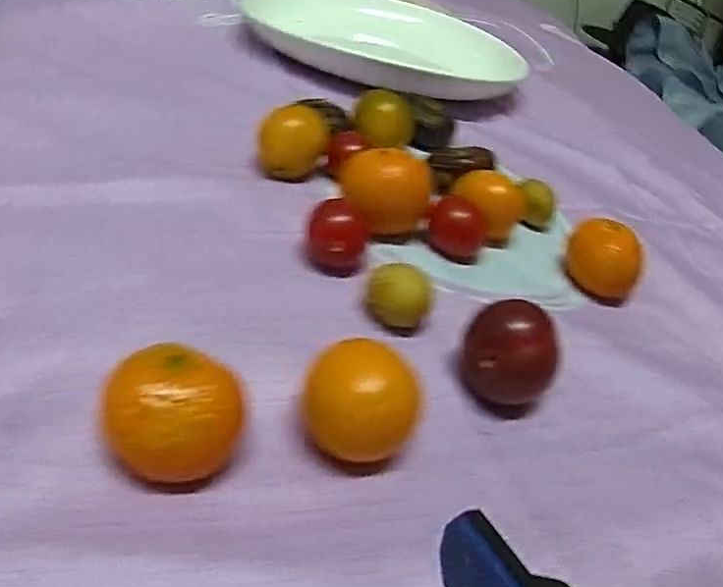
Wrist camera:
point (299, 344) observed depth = 0.217 meters.
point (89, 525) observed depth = 0.140 meters.
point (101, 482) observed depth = 0.153 meters.
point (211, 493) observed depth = 0.161 meters.
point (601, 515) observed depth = 0.187 meters.
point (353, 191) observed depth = 0.268 meters.
